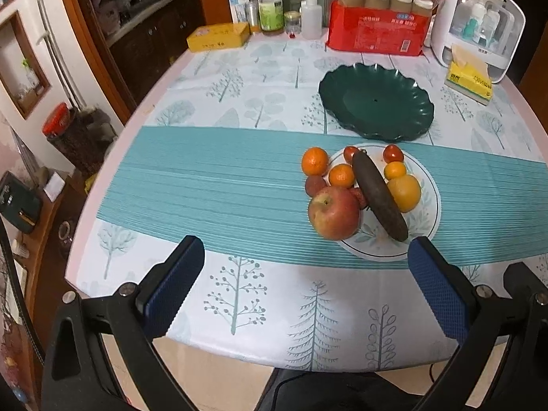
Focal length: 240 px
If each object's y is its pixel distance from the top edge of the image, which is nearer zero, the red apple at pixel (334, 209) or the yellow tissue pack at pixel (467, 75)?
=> the yellow tissue pack
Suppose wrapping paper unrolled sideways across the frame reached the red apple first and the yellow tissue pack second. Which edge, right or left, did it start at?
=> left
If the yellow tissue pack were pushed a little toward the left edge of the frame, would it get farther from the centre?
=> no
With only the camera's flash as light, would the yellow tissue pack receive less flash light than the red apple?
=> yes
